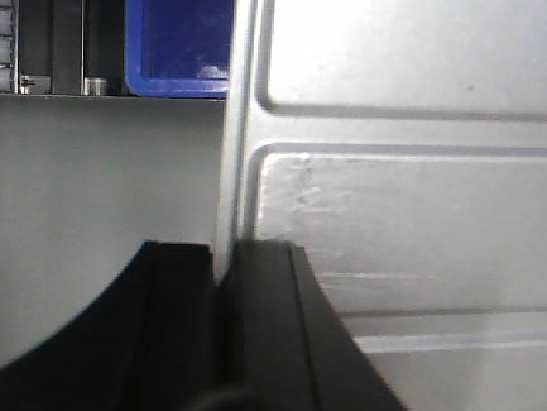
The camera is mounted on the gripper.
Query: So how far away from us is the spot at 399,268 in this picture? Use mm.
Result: Close to 147 millimeters.
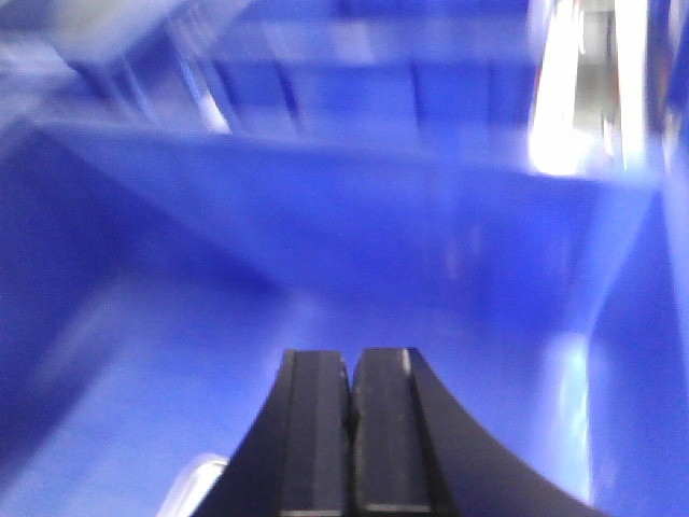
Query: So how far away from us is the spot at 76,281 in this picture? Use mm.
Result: Close to 489 millimeters.
